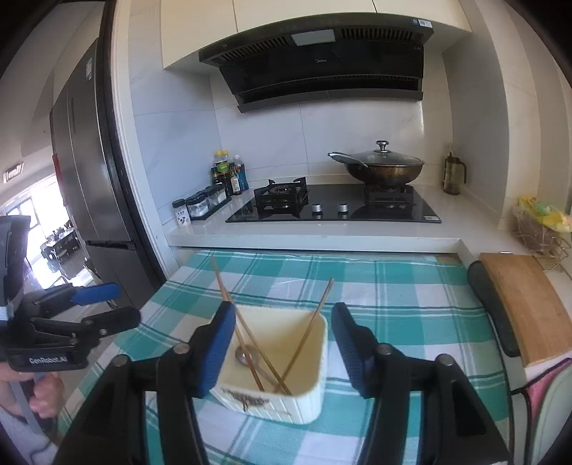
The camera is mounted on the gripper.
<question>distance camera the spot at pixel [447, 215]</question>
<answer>59.7 cm</answer>
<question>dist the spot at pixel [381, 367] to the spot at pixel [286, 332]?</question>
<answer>23.8 cm</answer>
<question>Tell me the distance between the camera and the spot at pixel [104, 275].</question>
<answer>117.7 cm</answer>
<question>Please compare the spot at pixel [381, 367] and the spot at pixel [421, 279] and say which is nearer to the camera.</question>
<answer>the spot at pixel [381, 367]</answer>
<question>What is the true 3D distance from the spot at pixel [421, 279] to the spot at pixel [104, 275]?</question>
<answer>176.4 cm</answer>
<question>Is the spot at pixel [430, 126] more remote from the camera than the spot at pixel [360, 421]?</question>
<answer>yes</answer>
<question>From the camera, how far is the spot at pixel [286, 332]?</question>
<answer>29.8 cm</answer>
